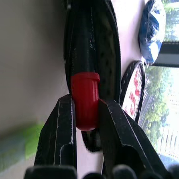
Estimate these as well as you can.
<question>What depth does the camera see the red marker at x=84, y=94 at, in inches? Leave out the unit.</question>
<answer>3.6</answer>
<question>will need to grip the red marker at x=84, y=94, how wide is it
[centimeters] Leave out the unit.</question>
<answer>1.6</answer>
